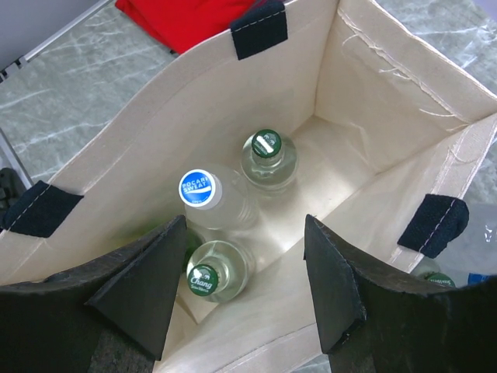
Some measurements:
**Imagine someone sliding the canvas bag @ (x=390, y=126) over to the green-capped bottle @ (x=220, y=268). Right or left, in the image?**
left

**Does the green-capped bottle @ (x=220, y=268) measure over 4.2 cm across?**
yes

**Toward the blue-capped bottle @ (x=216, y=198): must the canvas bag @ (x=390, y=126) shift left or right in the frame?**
left

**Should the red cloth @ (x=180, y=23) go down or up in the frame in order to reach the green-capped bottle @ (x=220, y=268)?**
down

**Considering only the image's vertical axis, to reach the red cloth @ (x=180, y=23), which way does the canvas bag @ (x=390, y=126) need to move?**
up

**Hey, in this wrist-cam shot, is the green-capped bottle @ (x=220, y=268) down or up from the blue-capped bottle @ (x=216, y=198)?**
down

